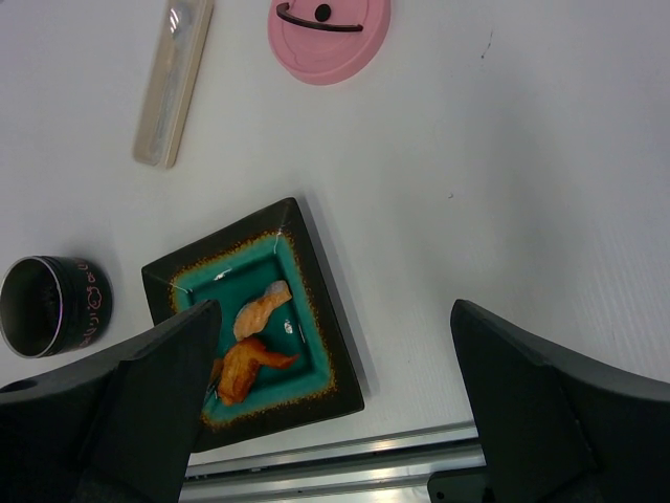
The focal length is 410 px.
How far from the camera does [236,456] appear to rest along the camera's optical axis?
0.432 metres

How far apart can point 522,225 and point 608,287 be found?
0.252 ft

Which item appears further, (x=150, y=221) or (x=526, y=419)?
(x=150, y=221)

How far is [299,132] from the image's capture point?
410mm

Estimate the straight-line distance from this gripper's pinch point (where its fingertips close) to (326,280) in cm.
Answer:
24.5

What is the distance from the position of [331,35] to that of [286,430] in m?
0.372

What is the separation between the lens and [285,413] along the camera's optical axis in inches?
15.26

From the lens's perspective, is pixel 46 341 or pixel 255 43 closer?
pixel 255 43

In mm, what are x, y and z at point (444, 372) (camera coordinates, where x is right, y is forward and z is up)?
(90, 351, -100)

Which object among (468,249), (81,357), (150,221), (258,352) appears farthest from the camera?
(81,357)

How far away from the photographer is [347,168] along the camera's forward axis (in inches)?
15.33

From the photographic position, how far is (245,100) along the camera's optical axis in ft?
1.429

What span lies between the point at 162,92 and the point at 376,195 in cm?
28.0

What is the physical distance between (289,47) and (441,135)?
0.174 metres

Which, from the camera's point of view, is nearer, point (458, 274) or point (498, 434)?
point (498, 434)

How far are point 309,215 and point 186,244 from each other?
6.15 inches

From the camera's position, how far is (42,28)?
571 mm

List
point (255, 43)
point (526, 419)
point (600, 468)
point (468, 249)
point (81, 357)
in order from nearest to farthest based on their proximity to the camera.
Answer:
point (600, 468) < point (526, 419) < point (468, 249) < point (255, 43) < point (81, 357)

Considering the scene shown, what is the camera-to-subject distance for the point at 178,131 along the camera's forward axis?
1.512 feet

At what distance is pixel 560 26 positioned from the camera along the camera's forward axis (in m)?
0.323

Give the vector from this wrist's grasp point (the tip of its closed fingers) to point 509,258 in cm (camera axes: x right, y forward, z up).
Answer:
(14.0, 18.4, 1.8)

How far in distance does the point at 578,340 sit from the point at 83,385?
334 millimetres

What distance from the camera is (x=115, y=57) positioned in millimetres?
513

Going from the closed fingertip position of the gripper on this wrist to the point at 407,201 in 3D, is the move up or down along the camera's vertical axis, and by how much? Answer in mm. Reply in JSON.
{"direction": "up", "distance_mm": 68}

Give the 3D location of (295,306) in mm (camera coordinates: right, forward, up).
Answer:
(-42, 393, -48)

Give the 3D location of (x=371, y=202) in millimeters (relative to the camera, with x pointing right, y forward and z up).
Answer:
(29, 380, 49)

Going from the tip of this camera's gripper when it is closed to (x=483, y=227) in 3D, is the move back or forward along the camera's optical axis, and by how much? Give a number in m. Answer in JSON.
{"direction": "forward", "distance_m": 0.192}
